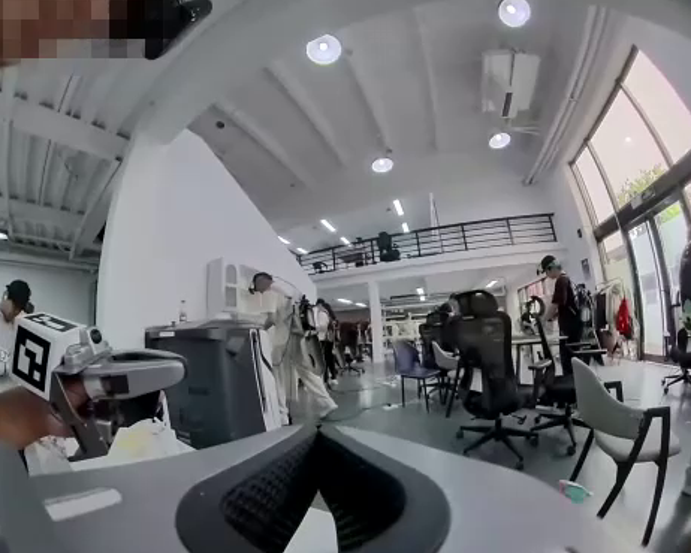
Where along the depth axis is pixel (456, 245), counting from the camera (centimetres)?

598.6 centimetres.

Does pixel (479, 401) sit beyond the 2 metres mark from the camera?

no

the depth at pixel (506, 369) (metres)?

About 1.207 metres.

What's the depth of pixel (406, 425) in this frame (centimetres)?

That's 192.5 centimetres.

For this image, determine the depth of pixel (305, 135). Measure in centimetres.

Somewhere near 556.2 centimetres.

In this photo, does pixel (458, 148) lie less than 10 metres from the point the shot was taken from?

yes

